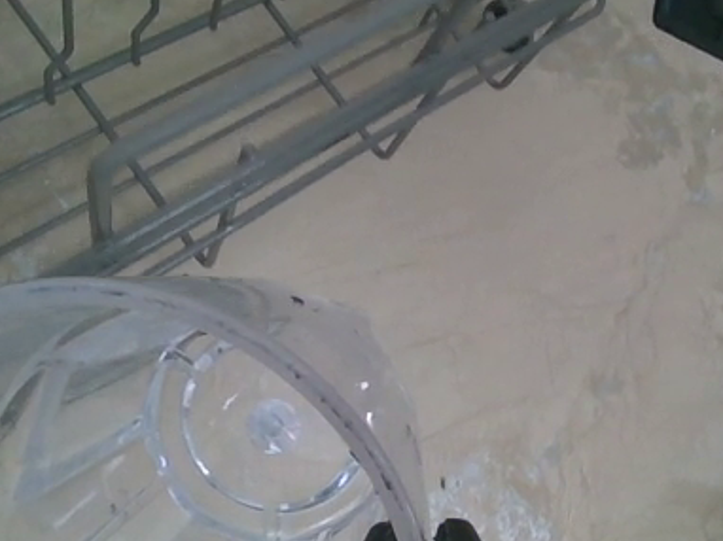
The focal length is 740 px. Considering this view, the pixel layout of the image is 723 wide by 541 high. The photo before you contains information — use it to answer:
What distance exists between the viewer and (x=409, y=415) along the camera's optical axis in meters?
0.374

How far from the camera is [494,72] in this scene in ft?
1.494

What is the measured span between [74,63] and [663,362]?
0.373 metres

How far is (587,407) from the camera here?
0.415 metres

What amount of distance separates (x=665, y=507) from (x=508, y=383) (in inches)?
4.71

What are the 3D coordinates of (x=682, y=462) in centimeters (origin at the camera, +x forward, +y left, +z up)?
(42.2, -19.1, -11.4)

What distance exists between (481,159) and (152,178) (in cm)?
19.0

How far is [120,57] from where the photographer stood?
0.397 meters

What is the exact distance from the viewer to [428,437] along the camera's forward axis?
1.259ft

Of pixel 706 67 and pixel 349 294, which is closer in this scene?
pixel 349 294

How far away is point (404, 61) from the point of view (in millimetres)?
448

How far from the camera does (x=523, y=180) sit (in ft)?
1.475

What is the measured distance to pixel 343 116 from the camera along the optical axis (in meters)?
0.245

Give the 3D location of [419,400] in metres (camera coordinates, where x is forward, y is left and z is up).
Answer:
(0.388, -0.031, -0.069)

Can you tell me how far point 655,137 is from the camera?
49.1 cm

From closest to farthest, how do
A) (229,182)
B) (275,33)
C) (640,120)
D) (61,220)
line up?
(229,182)
(61,220)
(275,33)
(640,120)

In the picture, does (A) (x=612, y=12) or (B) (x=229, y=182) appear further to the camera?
(A) (x=612, y=12)

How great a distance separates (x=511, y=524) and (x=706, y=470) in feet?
0.445

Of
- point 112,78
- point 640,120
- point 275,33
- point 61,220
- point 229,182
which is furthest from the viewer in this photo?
point 640,120

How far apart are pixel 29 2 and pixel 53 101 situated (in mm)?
59

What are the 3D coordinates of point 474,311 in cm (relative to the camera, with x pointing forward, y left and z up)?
(41.3, -6.4, -2.3)

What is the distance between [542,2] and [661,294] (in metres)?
0.238

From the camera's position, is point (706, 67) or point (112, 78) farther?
point (706, 67)
